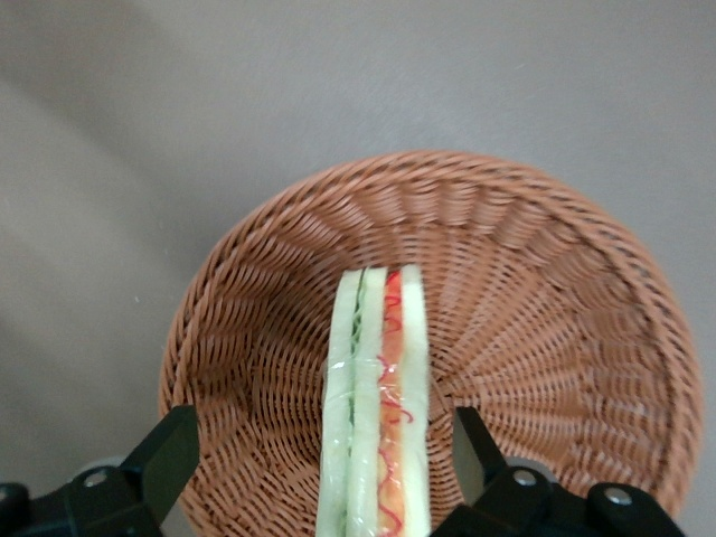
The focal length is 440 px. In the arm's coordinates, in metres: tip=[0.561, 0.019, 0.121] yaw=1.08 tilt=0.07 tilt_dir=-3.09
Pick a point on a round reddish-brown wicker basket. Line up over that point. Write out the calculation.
Round reddish-brown wicker basket: pixel (561, 338)
Where the gripper would land: (340, 366)
Error right in the image ≈ 0.132 m
Error up in the image ≈ 0.001 m
Image right, in the arm's axes = (cos(yaw), sin(yaw)) = (cos(1.08), sin(1.08)) = (0.471, 0.882)
Image up, in the arm's axes = (-sin(yaw), cos(yaw)) = (-0.882, 0.471)
Move = error right * image right + error up * image up = 0.132 * (0.471, 0.882) + 0.001 * (-0.882, 0.471) = (0.061, 0.117) m
Goal = tip + move = (0.561, 0.019) + (0.061, 0.117) = (0.622, 0.136) m
Length of the move = sqrt(0.061^2 + 0.117^2) = 0.132 m
Lined up already (within 0.02 m)? 0.132 >= 0.02, so no
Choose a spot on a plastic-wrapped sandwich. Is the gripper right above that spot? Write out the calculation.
Plastic-wrapped sandwich: pixel (374, 455)
Where the gripper would land: (340, 366)
Error right in the image ≈ 0.017 m
Error up in the image ≈ -0.030 m
Image right, in the arm's axes = (cos(yaw), sin(yaw)) = (cos(1.08), sin(1.08)) = (0.471, 0.882)
Image up, in the arm's axes = (-sin(yaw), cos(yaw)) = (-0.882, 0.471)
Move = error right * image right + error up * image up = 0.017 * (0.471, 0.882) + (-0.030) * (-0.882, 0.471) = (0.034, 0.001) m
Goal = tip + move = (0.561, 0.019) + (0.034, 0.001) = (0.595, 0.020) m
Length of the move = sqrt(0.034^2 + 0.001^2) = 0.034 m
Lined up (within 0.02 m)? 0.034 >= 0.02, so no
